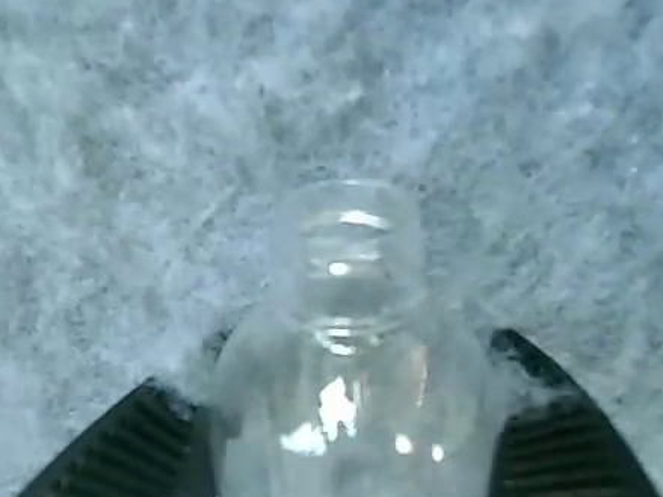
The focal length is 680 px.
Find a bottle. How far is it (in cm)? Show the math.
Location: (352, 473)
Endpoints: (215, 396), (481, 396)
Size in pixels = 481 - 215 = 266 px
Actual size ≈ 4.2 cm
Depth = focal length · actual size / size in pixels = 680 · 4.2 / 266 = 10.7 cm
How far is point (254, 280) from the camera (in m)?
0.110
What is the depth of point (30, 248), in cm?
10.9
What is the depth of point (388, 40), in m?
0.092
